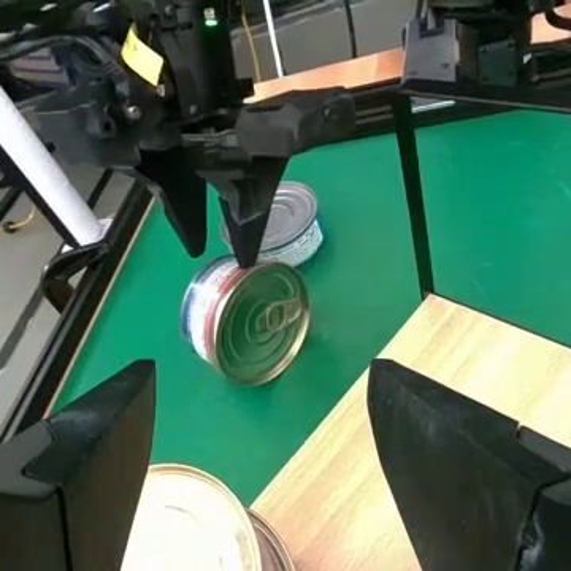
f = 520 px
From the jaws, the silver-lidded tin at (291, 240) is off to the right as seen in the photo.
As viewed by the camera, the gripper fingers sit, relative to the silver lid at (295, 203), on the left.
